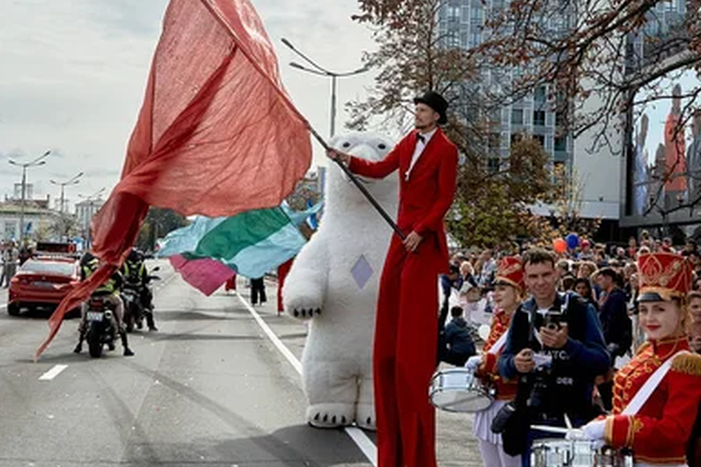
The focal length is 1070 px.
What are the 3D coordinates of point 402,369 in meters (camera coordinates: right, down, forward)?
(0.32, 0.84, 6.58)

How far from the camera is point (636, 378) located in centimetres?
429

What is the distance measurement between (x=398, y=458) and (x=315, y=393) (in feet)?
10.3

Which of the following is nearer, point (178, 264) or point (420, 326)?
point (420, 326)

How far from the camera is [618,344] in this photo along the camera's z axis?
10625 millimetres

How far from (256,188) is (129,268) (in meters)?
12.3

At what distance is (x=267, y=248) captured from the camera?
20013mm

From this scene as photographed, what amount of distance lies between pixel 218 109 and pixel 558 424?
11.2ft

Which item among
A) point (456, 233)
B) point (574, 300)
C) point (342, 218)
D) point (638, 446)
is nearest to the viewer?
point (638, 446)

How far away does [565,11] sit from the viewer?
1570 cm

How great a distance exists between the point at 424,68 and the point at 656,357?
25.4 meters

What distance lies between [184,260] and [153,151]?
11738 millimetres

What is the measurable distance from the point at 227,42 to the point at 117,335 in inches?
432

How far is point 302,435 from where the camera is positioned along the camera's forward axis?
32.2ft

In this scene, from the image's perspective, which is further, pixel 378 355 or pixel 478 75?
pixel 478 75

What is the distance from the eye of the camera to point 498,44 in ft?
45.5

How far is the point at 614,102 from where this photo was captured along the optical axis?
14983 mm

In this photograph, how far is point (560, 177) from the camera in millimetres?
50686

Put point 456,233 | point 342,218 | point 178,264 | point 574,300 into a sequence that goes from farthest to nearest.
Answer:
point 456,233 > point 178,264 > point 342,218 > point 574,300

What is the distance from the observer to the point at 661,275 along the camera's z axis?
14.1ft

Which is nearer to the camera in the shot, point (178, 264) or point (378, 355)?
point (378, 355)

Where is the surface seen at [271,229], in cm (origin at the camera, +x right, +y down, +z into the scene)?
(-118, -6, 1598)

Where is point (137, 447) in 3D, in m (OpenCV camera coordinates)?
(-1.77, 1.78, 8.95)
